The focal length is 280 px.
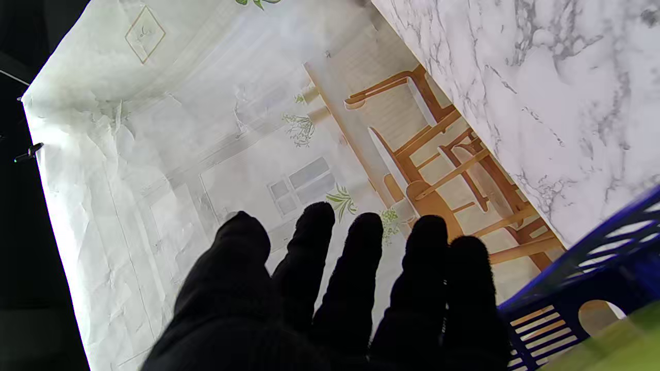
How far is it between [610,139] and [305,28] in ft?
2.095

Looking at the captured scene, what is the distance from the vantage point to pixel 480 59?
31.9cm

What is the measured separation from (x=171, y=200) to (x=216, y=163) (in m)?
0.151

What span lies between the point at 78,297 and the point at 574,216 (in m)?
1.080

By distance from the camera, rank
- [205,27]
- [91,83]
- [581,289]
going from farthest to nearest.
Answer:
[91,83] → [205,27] → [581,289]

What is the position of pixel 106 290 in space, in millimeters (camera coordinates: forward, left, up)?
(731, 570, -244)

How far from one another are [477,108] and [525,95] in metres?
0.113

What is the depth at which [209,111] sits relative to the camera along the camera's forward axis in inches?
28.99

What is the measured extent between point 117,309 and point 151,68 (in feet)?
2.173

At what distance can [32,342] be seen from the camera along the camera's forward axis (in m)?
1.856

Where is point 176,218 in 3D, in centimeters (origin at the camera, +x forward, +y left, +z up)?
(70.3, 37.0, -5.3)

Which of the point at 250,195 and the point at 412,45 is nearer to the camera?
the point at 412,45

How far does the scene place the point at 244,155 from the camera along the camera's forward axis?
2.276 ft

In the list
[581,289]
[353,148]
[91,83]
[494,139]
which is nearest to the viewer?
[581,289]

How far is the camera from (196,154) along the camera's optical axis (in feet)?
2.360

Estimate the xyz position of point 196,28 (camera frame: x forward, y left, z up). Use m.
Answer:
(0.740, 0.337, 0.447)

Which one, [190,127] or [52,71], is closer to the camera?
[190,127]

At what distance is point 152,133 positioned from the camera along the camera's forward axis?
2.510 ft

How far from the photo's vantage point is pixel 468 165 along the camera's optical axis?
55.2 centimetres

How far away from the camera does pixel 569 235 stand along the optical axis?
1.107ft

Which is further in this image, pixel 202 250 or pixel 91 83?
pixel 91 83

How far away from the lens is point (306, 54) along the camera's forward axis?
0.684 m

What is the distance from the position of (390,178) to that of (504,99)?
1.019 feet
